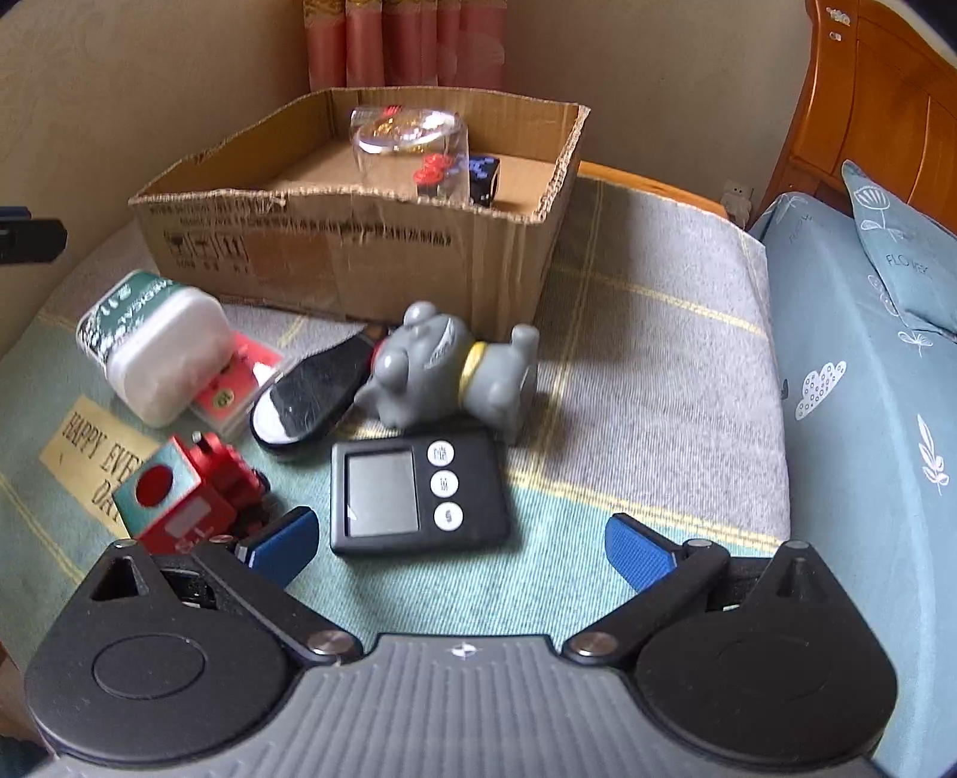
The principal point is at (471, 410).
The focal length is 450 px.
Assuming the axes x right, y down, z forward, what is the location of the red toy in metres relative to the camera?
Answer:
(-0.091, 0.029, 0.125)
Report x, y, z in metres for the black timer, relative to the camera, with axes x right, y down, z forward.
Answer:
(-0.019, 0.033, 0.171)
Give three numbers, x, y, z, in metres: the position of the flat red packet relative to the camera, with axes x right, y down, z forward.
Answer:
(-0.109, -0.013, 0.199)
